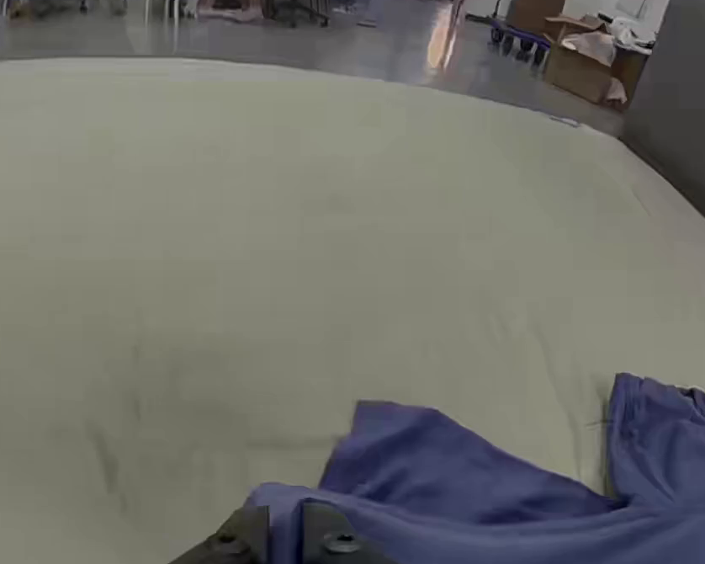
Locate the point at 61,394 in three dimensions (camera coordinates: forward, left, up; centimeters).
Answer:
(30.4, 21.4, -8.4)

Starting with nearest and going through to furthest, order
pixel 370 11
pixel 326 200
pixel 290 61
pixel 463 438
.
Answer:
pixel 463 438, pixel 326 200, pixel 290 61, pixel 370 11

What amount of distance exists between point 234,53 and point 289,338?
2.922m

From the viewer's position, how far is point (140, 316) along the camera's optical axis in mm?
382

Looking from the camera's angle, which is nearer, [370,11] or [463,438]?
[463,438]

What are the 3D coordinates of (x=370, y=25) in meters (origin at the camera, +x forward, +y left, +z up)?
(4.401, -0.251, 2.563)

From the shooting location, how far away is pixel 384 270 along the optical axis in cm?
50.5

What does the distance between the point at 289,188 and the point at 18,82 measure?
2.188 feet

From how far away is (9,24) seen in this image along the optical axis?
2.935m

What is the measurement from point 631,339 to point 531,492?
0.291 metres

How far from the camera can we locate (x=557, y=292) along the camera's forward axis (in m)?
0.553

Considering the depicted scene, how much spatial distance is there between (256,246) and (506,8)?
5.937 metres

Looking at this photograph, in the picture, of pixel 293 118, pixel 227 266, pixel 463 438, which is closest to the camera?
pixel 463 438

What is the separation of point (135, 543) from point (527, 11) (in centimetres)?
576.3

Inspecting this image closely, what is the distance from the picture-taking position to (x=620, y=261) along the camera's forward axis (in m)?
0.658

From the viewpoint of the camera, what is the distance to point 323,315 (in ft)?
1.423

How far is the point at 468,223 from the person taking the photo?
0.627 metres

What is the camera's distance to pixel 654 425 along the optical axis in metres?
0.407

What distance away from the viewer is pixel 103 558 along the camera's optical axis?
228mm

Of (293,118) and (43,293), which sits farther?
(293,118)

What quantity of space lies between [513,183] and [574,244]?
16.2 centimetres

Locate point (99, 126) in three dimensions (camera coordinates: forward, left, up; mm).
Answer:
(641, 380, 245)

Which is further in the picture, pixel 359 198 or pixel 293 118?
pixel 293 118
